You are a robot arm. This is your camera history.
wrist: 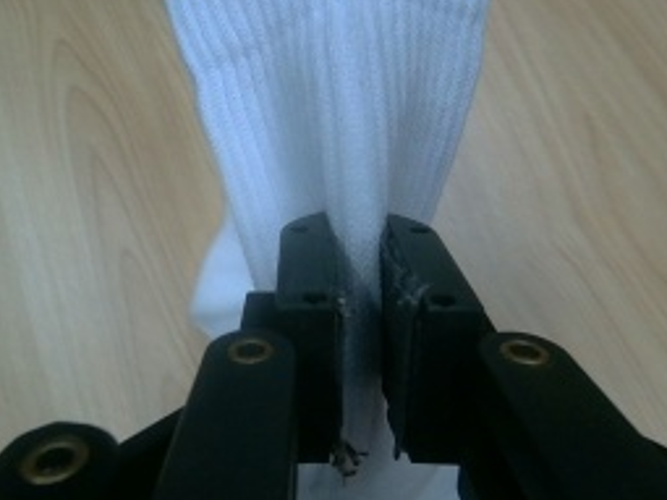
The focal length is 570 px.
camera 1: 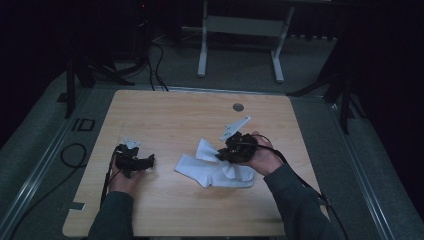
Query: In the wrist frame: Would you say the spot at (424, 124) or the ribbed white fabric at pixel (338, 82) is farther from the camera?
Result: I think the spot at (424, 124).
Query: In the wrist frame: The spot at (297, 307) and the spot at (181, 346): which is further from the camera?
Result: The spot at (181, 346), by depth.
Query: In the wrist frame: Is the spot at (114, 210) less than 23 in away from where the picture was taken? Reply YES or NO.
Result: YES
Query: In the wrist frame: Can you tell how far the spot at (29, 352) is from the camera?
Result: 9.0 in or so.
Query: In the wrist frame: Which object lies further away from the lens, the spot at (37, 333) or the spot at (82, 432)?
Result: That's the spot at (37, 333).
